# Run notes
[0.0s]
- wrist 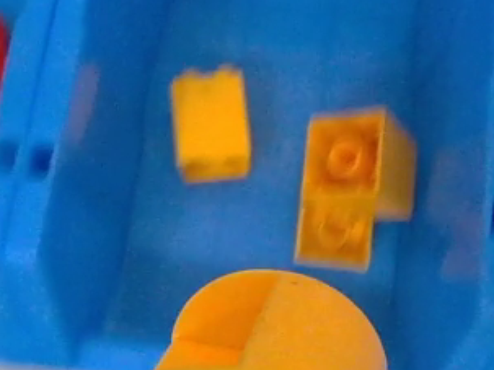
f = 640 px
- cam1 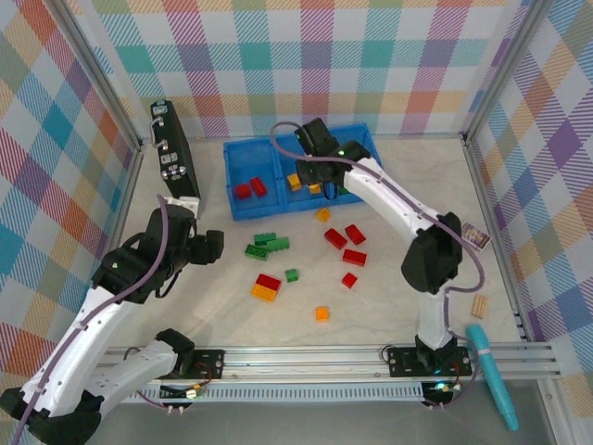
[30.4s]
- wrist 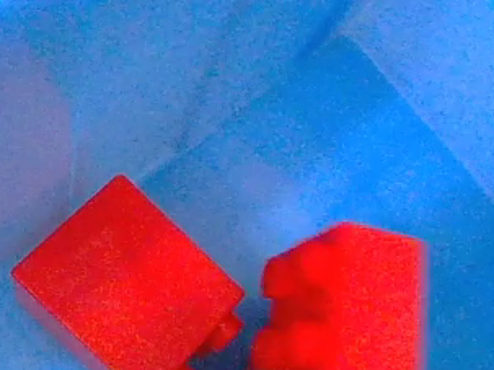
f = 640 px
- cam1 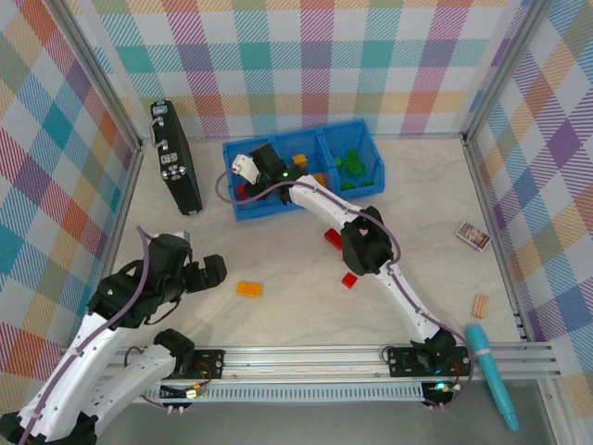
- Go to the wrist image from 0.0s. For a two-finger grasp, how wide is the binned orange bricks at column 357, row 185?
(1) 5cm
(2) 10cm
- (1)
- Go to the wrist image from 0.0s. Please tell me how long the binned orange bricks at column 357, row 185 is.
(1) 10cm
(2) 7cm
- (2)
